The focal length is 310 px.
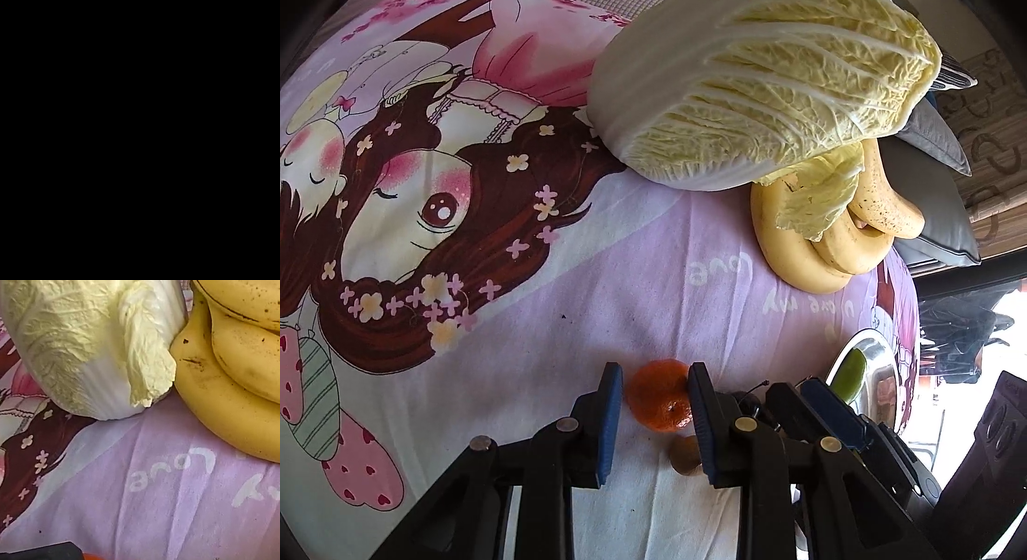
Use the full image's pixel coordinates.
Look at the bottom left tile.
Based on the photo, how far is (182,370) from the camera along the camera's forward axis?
183 millimetres

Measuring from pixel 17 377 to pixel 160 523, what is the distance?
0.847 feet

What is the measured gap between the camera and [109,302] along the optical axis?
140 millimetres

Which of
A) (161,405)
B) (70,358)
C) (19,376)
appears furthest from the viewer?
(19,376)

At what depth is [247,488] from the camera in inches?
6.61

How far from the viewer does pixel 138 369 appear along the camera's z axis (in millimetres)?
138

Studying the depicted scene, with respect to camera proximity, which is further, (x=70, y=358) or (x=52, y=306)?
(x=70, y=358)

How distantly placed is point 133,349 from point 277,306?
7.2 centimetres

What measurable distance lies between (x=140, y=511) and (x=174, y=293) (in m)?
0.130

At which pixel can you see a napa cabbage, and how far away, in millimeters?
[84,317], 142 millimeters

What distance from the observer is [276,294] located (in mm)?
131

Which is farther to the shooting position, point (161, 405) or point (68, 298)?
point (161, 405)

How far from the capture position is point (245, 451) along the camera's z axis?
0.177 meters

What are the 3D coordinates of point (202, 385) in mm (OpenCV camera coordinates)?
(36, -20, 177)

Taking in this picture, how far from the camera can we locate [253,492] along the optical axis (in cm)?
16.6

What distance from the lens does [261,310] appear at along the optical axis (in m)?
0.139

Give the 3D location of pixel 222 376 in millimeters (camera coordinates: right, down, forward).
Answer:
(47, -27, 173)

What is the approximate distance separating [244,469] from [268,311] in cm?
9.5
